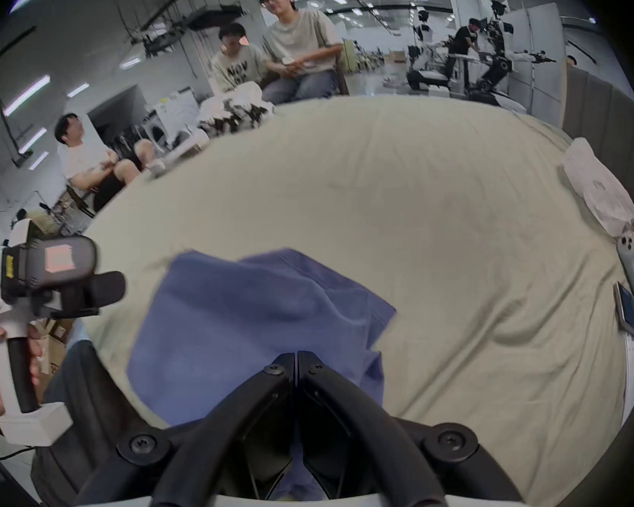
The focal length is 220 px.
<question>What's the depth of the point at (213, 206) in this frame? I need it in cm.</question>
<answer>Close to 33.8 cm.</answer>
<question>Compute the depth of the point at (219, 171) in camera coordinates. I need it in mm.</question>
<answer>Its depth is about 445 mm.</answer>
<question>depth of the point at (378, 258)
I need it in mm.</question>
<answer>Roughly 209 mm from the viewpoint.</answer>
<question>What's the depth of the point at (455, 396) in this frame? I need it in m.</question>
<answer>0.115 m from the camera.</answer>
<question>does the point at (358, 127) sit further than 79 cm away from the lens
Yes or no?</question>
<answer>No.</answer>
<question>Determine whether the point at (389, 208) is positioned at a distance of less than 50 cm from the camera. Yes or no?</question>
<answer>Yes.</answer>
